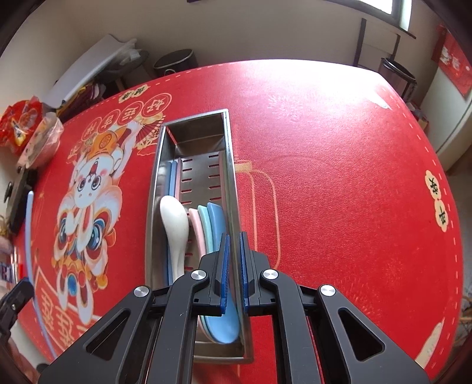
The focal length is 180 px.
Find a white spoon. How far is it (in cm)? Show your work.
Position in the image: (173, 212)
Edge pixels: (167, 239), (188, 235)
Size in pixels = √((188 - 167)² + (239 - 235)²) = 21 px
True size ≈ 2.2 cm
Depth = focal length × true size / size in pixels = 180 × 2.2 / 21 = 18.9 cm
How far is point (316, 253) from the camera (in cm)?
17.4
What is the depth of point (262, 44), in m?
0.805
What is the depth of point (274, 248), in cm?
18.4
